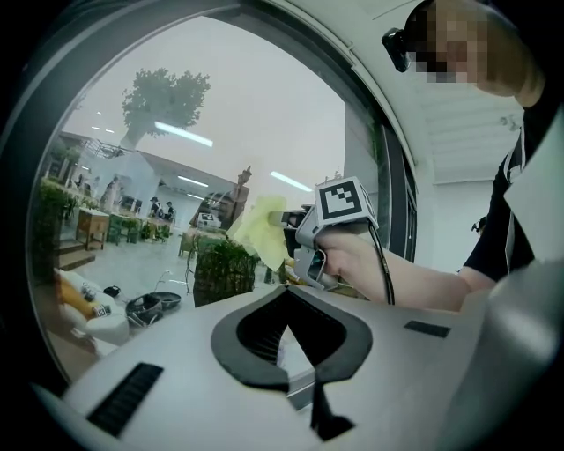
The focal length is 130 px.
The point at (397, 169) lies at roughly 34.1 inches from the camera.
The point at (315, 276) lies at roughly 7.1 inches from the camera.
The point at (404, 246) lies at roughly 28.9 inches from the camera.
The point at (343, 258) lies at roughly 6.7 inches from the camera.
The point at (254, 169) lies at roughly 21.0 inches from the camera.
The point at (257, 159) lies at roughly 21.2 inches from the camera.
